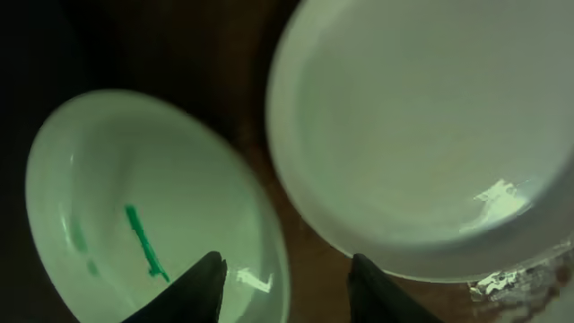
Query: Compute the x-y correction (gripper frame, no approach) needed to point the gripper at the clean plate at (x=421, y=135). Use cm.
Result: right: 8.1 centimeters, up: 1.4 centimeters
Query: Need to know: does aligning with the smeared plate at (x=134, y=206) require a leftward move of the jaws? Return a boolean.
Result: true
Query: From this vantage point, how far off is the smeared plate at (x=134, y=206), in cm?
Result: 20.4 centimeters
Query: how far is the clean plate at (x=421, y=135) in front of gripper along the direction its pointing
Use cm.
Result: 9.1 centimeters
